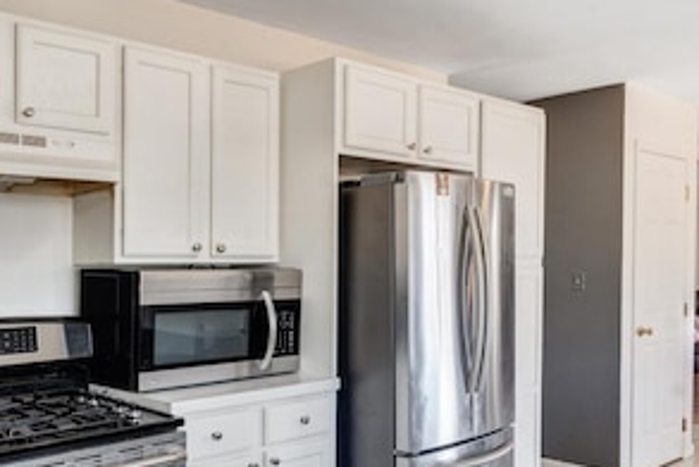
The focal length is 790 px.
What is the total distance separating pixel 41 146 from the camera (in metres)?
2.34

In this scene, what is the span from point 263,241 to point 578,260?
260 cm

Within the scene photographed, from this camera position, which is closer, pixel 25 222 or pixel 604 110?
pixel 25 222

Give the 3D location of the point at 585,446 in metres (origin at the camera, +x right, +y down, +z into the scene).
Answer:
(1.40, 1.31, 4.96)

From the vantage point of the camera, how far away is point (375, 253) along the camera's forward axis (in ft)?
9.70

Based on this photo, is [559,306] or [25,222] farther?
[559,306]

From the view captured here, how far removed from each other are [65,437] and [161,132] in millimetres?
1160

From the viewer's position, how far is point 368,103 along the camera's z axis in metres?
3.19

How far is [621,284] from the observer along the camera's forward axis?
191 inches

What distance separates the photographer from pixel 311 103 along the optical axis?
3.11 m

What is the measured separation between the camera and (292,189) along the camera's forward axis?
3.14 m

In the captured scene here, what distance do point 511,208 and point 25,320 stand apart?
77.1 inches

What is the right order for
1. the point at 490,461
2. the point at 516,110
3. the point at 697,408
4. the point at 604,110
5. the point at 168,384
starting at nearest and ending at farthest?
the point at 168,384
the point at 490,461
the point at 516,110
the point at 604,110
the point at 697,408

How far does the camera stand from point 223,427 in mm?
2535

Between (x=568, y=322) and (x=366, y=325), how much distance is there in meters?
2.41

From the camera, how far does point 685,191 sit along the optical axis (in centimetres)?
558

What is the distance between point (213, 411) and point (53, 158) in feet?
3.12

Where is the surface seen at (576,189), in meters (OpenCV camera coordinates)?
(1.33, -0.25, 5.07)

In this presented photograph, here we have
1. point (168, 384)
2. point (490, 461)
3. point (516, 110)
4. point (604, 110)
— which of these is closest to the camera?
point (168, 384)

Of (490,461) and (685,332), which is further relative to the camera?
(685,332)

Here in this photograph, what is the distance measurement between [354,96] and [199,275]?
946 millimetres

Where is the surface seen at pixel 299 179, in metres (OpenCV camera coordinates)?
(-0.21, -0.21, 3.12)

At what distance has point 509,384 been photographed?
3.29m
